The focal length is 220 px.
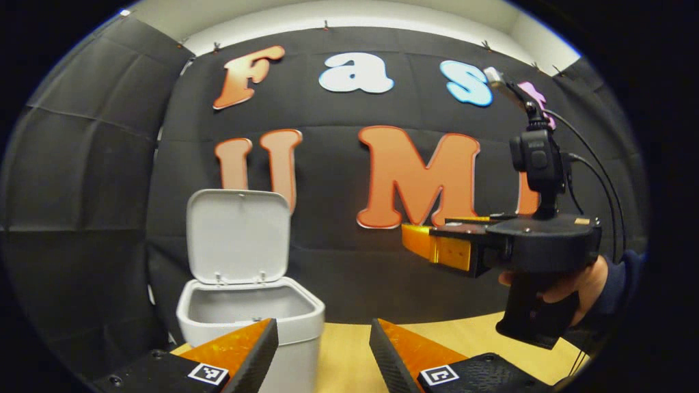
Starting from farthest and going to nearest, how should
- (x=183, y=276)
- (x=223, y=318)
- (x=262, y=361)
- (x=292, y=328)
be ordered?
(x=183, y=276)
(x=223, y=318)
(x=292, y=328)
(x=262, y=361)

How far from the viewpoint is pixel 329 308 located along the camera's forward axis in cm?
61.9

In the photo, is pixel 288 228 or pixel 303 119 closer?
pixel 288 228

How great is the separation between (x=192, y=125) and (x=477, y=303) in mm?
1331

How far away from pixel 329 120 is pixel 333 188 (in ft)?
0.814

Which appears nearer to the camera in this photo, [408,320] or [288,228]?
[288,228]

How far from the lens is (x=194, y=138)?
0.663 metres

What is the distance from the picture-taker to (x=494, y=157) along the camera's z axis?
59.8cm

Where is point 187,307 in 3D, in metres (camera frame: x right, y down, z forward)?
(-0.246, 0.191, 0.225)

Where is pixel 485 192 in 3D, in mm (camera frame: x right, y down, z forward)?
(421, -25, 581)

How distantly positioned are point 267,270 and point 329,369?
1.142 ft

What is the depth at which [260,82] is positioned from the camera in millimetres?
680

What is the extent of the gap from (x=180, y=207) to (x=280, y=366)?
692mm

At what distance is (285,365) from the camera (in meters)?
0.242

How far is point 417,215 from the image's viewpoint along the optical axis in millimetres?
606

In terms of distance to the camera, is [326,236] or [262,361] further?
[326,236]

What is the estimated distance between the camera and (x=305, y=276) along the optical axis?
24.39 inches

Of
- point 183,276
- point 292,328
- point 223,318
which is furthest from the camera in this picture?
point 183,276

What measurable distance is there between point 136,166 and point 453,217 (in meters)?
1.110

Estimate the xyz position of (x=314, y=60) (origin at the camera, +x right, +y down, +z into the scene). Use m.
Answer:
(-0.108, -0.598, 0.681)

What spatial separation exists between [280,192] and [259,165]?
12.9cm

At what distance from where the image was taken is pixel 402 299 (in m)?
0.612

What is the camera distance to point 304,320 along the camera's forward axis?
0.261 metres
